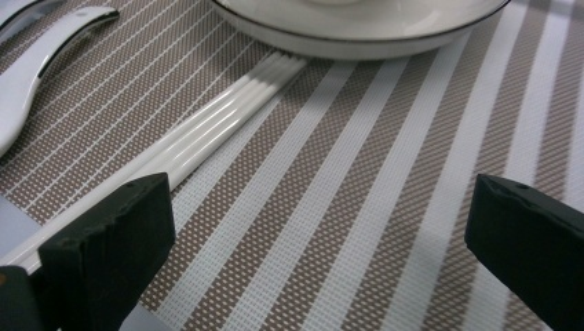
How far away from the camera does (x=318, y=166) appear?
128 mm

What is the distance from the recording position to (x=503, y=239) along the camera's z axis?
0.073 m

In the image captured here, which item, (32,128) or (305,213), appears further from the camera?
(32,128)

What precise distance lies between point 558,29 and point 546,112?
2.57 inches

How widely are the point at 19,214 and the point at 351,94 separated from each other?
0.500 ft

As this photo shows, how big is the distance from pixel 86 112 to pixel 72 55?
0.046 m

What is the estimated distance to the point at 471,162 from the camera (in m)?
0.127

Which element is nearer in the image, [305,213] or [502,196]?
[502,196]

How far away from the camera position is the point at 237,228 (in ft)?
0.379

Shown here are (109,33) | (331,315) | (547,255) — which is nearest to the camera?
(547,255)

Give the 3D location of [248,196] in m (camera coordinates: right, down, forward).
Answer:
(-0.017, 0.013, 0.122)

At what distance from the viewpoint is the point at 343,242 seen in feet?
0.367

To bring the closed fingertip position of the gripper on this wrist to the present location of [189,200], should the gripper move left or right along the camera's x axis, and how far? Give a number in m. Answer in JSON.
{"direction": "left", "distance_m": 0.050}

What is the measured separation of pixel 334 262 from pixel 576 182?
10.6cm

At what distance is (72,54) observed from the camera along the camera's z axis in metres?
0.166

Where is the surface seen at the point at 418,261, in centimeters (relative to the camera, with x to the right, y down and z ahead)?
(4.6, 3.5, 10.8)

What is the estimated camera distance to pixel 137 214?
0.222 feet

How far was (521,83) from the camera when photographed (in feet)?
0.487

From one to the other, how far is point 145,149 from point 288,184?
0.067m

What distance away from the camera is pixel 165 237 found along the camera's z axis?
0.079 meters

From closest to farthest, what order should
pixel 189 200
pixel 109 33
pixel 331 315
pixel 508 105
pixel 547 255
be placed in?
1. pixel 547 255
2. pixel 331 315
3. pixel 189 200
4. pixel 508 105
5. pixel 109 33

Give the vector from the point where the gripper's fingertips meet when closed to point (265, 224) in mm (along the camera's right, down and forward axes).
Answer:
(-19, 16, 4)

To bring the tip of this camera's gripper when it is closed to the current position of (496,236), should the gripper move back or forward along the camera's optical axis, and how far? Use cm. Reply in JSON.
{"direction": "back", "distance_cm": 3.7}

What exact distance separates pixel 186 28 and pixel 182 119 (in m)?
0.067

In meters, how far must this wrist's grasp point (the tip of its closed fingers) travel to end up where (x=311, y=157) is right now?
0.020

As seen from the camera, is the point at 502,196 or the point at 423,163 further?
the point at 423,163

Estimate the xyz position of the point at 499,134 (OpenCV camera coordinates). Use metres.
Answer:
(0.094, -0.014, 0.134)
